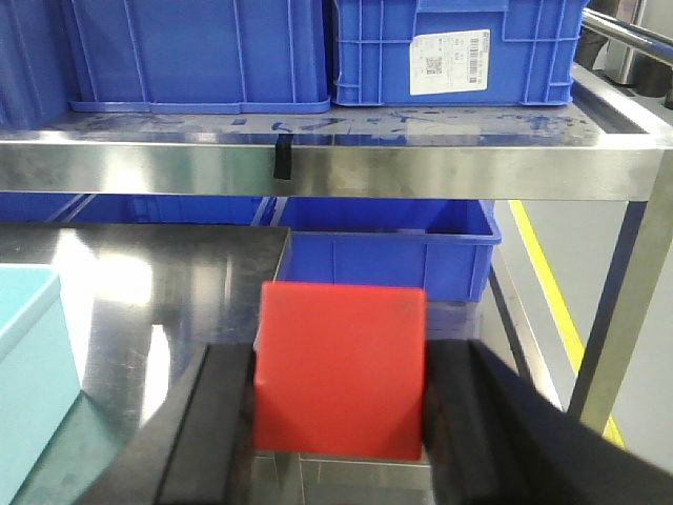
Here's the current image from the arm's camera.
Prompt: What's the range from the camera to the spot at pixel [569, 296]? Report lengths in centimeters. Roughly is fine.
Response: About 167 cm.

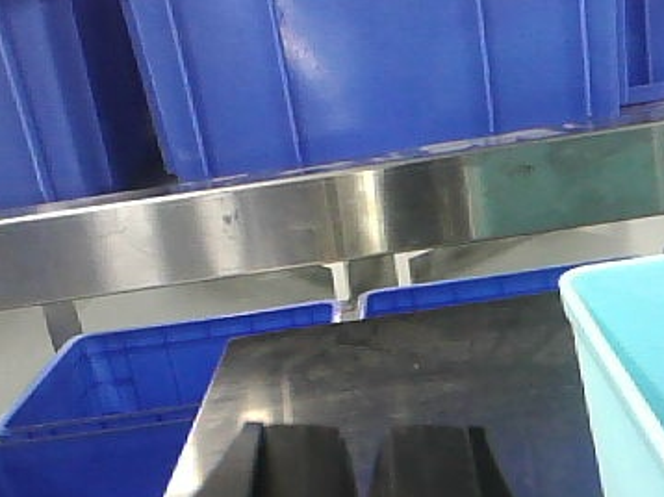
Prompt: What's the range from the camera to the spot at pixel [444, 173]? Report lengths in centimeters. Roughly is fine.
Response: About 57 cm.

